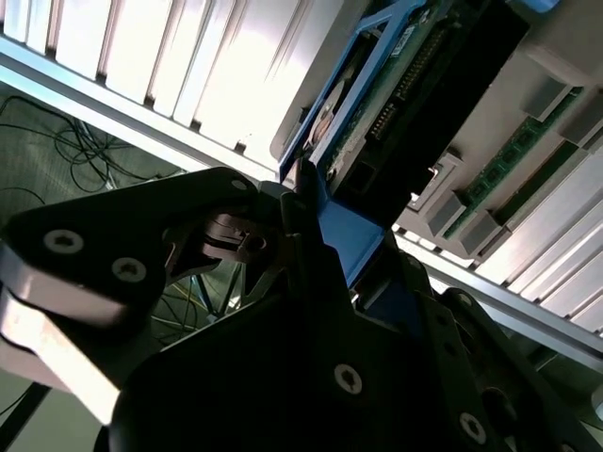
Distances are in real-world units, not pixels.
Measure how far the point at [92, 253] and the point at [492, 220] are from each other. 11.7 inches
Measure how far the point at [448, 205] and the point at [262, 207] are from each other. 8.7 inches
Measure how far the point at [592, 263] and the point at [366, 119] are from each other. 13.0 inches
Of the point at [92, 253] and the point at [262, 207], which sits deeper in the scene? The point at [262, 207]
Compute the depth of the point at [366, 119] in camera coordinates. 5.1 inches
